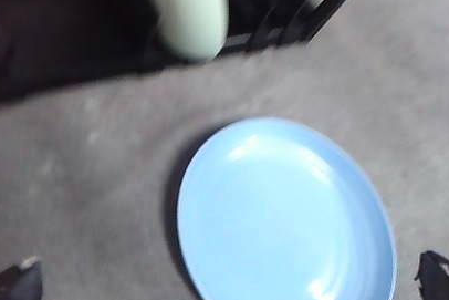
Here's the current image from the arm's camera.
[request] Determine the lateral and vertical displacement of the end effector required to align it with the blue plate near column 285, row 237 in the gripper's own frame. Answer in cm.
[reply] 4.4 cm to the right, then 14.7 cm down
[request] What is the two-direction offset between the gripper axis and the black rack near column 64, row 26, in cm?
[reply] 14.2 cm to the left, then 1.9 cm up
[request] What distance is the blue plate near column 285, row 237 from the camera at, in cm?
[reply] 42.2 cm
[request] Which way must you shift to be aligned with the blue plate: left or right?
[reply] Right
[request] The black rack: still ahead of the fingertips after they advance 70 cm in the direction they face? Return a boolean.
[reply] False
